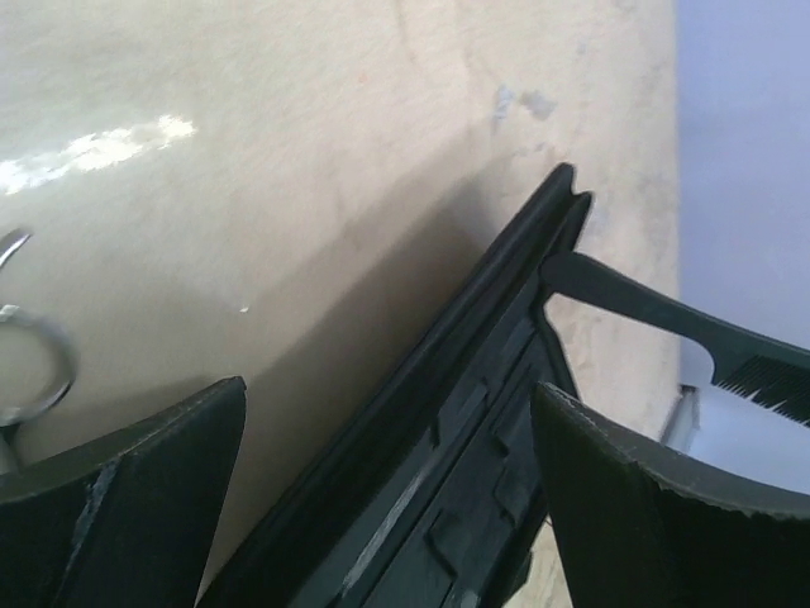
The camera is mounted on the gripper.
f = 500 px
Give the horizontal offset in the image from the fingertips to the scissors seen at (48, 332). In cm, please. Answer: Left by 7.9 centimetres
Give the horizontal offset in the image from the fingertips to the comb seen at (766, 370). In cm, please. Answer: Right by 15.2 centimetres
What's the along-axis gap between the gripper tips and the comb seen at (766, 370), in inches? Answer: Approx. 1.2 inches
